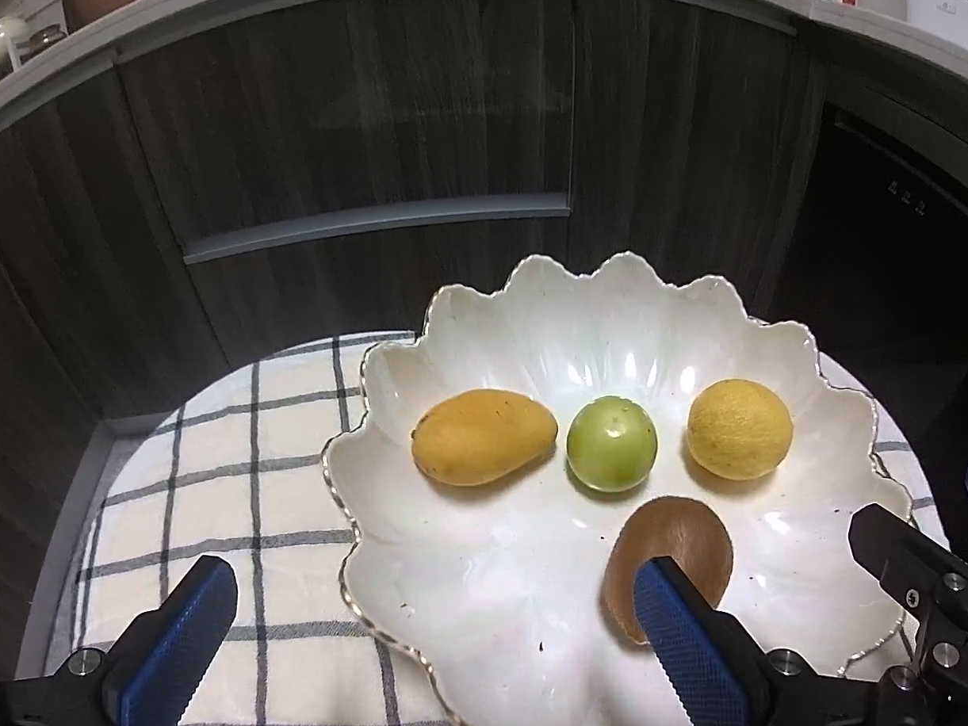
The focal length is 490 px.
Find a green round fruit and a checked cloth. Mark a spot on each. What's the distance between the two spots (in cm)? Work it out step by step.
Green round fruit: at (612, 443), depth ≈ 22.6 cm
Checked cloth: at (251, 566), depth ≈ 24.5 cm
Gap in the image plane ≈ 19.8 cm
Depth gap = 24.5 - 22.6 = 1.9 cm
Distance = sqrt(gap in the image plane^2 + depth gap^2) = sqrt(19.8^2 + 1.9^2) = 19.9 cm
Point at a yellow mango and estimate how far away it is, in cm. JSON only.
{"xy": [483, 435], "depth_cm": 23.4}
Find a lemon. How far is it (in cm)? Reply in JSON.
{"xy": [740, 427], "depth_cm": 21.1}
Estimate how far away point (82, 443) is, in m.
0.86
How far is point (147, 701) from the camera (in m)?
0.06
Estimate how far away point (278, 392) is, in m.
0.34
